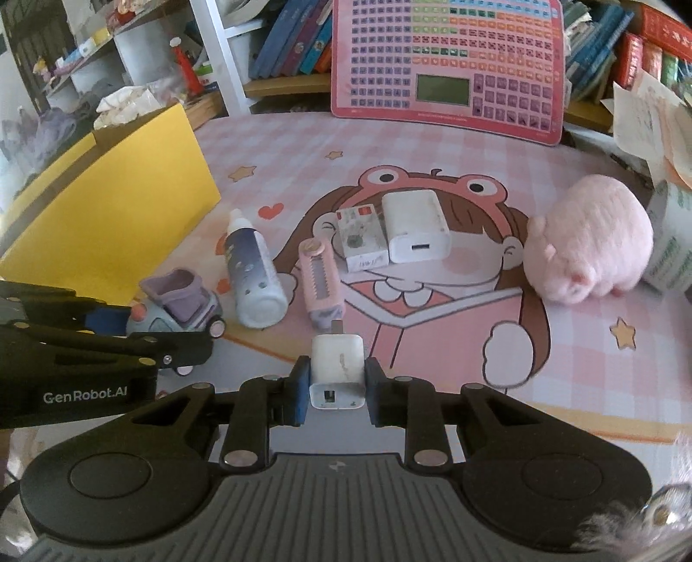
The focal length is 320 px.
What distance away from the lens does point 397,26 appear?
12.54 inches

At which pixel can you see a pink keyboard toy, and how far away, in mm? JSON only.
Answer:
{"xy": [447, 60], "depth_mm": 317}

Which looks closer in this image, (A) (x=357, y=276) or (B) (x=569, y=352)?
(B) (x=569, y=352)

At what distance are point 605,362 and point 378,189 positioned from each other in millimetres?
240

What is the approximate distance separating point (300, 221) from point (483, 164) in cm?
20.1

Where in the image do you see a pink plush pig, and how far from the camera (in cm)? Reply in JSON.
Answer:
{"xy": [593, 238], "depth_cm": 13.9}

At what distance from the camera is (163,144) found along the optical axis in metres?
0.240

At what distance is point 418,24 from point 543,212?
29.4 centimetres

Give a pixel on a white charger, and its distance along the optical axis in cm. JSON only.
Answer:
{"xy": [414, 227], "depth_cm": 21.2}

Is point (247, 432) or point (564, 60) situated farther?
point (564, 60)

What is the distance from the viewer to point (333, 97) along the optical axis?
1.331 feet

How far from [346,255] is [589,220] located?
0.162 meters

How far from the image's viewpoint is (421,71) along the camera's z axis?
33.9 centimetres

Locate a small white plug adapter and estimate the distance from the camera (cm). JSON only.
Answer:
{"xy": [337, 368], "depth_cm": 13.3}

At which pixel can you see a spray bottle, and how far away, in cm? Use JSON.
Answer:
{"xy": [255, 268], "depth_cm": 20.2}

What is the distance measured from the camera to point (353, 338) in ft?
0.474

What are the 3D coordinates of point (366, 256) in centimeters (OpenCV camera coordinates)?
(2.2, -2.2, 22.0)

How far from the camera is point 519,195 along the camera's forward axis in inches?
10.14

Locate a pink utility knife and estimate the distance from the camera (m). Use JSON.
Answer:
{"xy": [320, 276], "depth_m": 0.214}

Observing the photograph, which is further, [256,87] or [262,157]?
[256,87]

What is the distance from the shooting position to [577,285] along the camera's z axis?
0.149 m

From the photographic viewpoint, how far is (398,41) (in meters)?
0.329

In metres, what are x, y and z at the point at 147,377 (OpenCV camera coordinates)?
(-0.069, 0.033, 0.101)
